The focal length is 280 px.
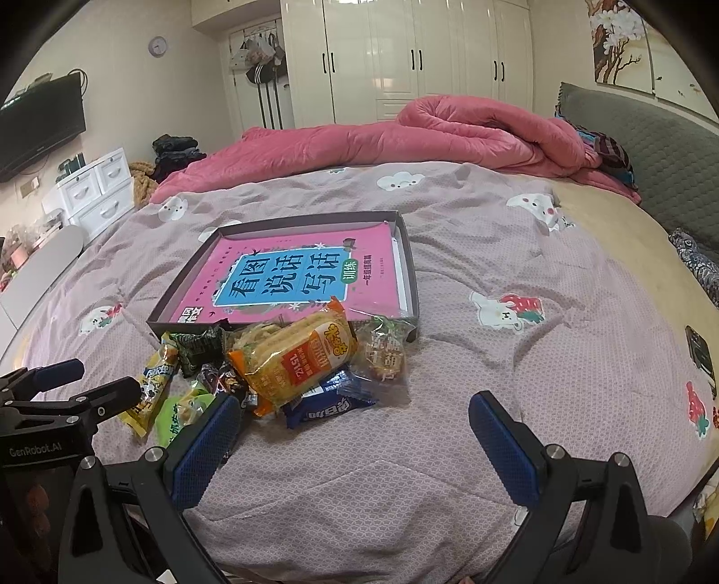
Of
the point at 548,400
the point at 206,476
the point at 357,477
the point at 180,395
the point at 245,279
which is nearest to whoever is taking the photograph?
the point at 206,476

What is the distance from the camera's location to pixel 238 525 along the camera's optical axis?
0.137 metres

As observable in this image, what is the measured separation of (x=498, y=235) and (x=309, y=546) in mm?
417

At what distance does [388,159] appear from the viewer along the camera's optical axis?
71.8cm

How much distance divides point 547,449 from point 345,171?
63.5cm

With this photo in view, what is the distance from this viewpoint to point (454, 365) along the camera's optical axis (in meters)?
0.220

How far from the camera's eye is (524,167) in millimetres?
723

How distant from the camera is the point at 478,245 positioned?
345 millimetres

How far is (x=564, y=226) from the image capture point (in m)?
0.385

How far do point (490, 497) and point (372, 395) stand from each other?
0.121 metres

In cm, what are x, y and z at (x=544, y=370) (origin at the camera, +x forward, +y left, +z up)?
(20.7, -17.3, -5.2)

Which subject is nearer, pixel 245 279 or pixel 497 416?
pixel 497 416

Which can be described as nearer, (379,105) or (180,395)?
(180,395)

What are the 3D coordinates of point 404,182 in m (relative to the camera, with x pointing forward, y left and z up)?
(0.519, -0.099, 0.272)

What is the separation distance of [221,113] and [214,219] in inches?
122.58

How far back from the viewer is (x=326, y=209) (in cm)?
45.6

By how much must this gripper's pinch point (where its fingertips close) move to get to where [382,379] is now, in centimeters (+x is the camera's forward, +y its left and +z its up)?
(7.0, -1.8, -1.2)

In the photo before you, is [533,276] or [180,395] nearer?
[180,395]

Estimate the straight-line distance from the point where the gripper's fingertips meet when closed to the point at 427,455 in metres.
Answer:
0.087

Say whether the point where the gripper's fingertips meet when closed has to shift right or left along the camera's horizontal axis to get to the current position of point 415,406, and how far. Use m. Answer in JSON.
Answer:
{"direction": "right", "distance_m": 0.044}

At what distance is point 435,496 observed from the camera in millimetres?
146

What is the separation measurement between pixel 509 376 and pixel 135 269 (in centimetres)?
58.6

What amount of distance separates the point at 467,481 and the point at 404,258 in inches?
10.02

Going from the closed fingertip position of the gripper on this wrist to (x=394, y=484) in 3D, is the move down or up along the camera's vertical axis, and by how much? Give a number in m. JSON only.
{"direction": "down", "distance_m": 0.076}

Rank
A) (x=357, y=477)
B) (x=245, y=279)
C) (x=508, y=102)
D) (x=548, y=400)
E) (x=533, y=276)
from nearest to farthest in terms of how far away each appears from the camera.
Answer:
(x=357, y=477)
(x=548, y=400)
(x=533, y=276)
(x=245, y=279)
(x=508, y=102)

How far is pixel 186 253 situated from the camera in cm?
39.0

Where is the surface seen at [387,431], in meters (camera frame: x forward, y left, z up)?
(0.188, -0.022, -0.086)
